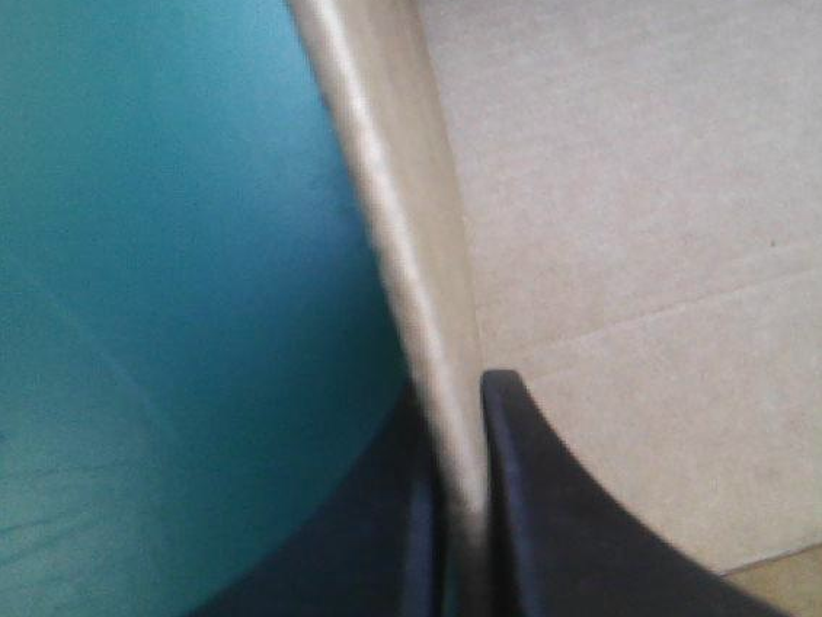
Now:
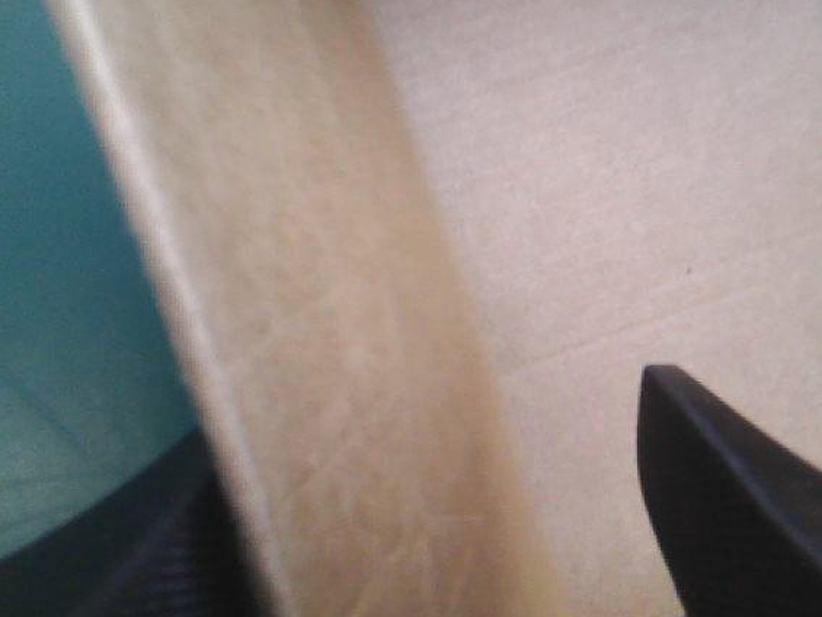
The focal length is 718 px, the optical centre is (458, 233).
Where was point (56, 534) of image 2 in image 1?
on the gripper
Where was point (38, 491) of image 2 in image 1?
[97, 483]
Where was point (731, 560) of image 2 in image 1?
on the gripper
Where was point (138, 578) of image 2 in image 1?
on the gripper
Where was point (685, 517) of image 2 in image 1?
on the gripper
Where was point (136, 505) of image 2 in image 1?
on the gripper
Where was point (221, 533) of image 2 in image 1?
on the gripper
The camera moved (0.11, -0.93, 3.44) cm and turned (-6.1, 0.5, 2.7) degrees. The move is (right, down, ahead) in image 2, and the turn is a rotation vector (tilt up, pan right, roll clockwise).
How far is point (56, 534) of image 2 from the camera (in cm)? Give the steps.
Match in image 1: it moves with the camera, so can't triangulate
Depth ~ 7.5 cm
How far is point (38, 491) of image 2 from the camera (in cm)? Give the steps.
Match in image 1: (97, 483)
Lens distortion: small
With the camera's turn undone = (97, 483) rotated by (6.1, -0.5, -2.7) degrees = (111, 417)
Disparity in y = 417 - 491 = -74 px
Pixels from centre = 417 - 233 = 184 px
Depth = (focal length * move down - pixels from centre * move ahead) / disparity = (718 * (-0.93) - 184 * 3.44) / (-74) = (-667.74 - 632.96) / (-74) = -1300.7 / (-74) = 17.6 cm
